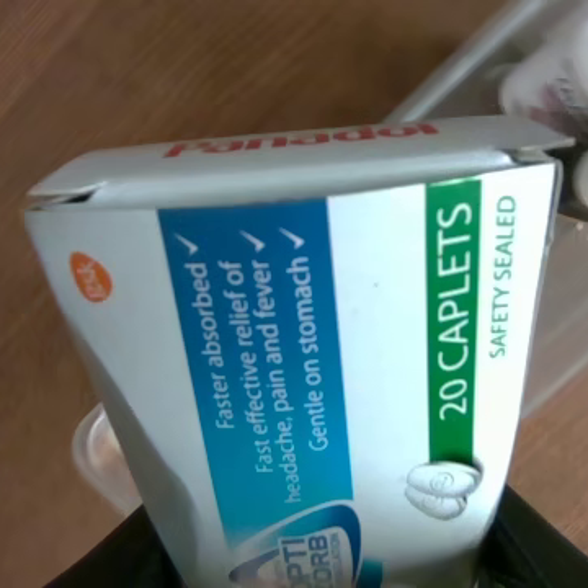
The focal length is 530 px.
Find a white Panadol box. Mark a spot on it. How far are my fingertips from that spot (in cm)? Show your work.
Where the fingertips would meet: pixel (335, 482), depth ≈ 9.5 cm
White Panadol box: pixel (293, 271), depth ≈ 5.2 cm
Ahead = object depth - fingertip depth = 5.2 - 9.5 = -4.3 cm
Right of the fingertips ≈ -0.4 cm
Down from the fingertips ≈ -3.6 cm
Straight-line distance = √(ahead² + right² + down²) = √((-4.3)² + (-0.4)² + (-3.6)²) = 5.6 cm
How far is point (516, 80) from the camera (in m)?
0.272
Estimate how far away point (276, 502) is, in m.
0.063
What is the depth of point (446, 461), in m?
0.063
